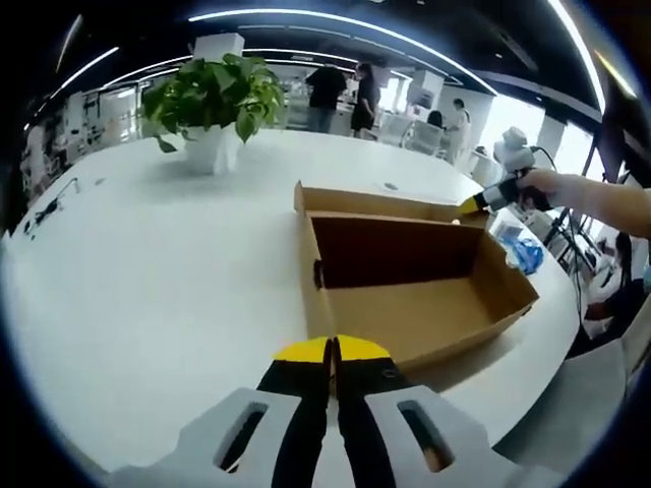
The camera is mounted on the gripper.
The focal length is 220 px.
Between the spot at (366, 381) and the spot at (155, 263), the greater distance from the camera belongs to the spot at (155, 263).
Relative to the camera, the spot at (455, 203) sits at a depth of 593 mm.
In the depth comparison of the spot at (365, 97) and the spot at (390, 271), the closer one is the spot at (390, 271).
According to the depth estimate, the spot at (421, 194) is 580 mm from the camera.
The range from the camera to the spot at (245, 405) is 50 mm.
